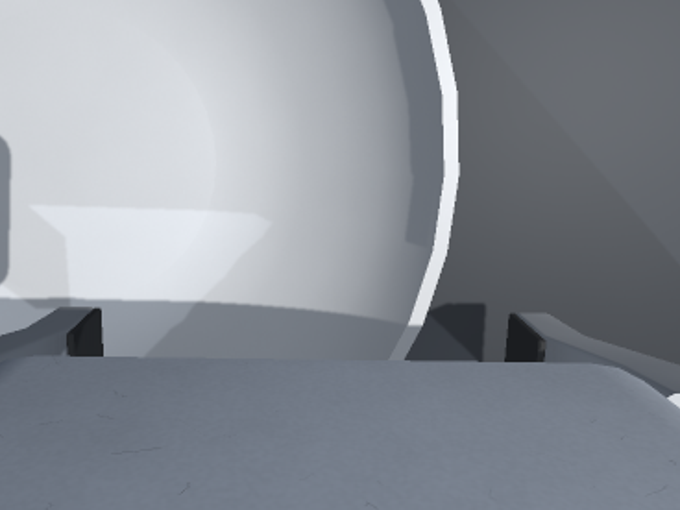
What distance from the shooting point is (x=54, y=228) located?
153mm

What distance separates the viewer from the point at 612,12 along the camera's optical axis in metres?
0.16

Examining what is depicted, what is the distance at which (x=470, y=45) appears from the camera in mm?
155

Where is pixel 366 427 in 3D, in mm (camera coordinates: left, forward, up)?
(-3, 69, -20)

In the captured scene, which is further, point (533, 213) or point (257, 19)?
point (533, 213)

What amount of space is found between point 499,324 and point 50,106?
138mm

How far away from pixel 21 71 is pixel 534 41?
0.444 ft

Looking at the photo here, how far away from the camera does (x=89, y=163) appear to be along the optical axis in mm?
151

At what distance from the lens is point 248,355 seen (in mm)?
152

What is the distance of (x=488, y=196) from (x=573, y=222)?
0.03m

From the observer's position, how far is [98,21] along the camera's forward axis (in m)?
0.14

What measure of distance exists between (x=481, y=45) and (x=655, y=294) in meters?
0.09

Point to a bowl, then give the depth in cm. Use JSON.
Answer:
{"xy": [130, 122], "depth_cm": 14.9}

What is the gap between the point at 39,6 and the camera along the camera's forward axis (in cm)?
14.2

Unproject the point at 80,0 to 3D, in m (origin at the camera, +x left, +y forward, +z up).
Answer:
(0.066, 0.142, 0.065)

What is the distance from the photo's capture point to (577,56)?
157mm
